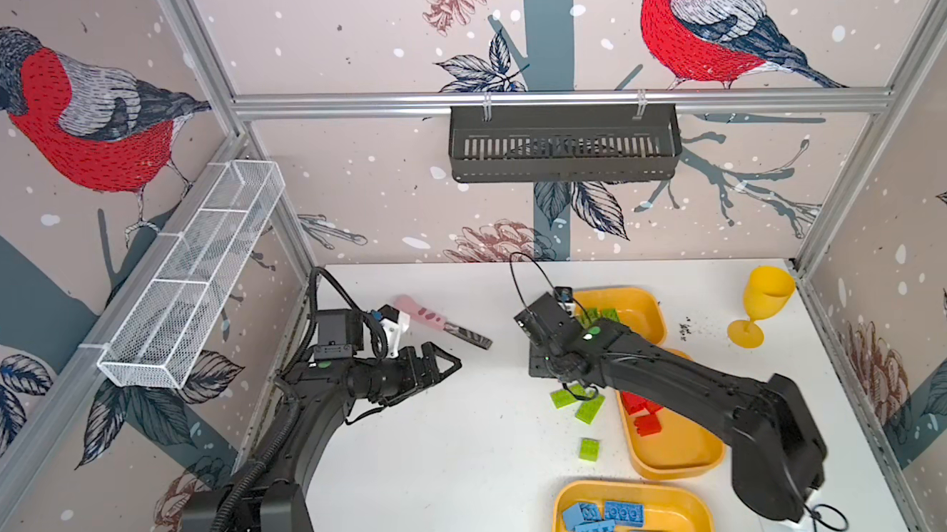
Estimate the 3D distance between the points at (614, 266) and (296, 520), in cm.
95.9
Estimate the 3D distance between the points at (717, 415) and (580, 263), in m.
0.779
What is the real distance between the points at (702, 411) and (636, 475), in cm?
38.9
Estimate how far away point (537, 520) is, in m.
0.864
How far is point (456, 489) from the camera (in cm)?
89.7
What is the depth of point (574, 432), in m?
0.975
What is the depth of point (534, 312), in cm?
71.5
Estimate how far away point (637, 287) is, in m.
1.217
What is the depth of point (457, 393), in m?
1.024
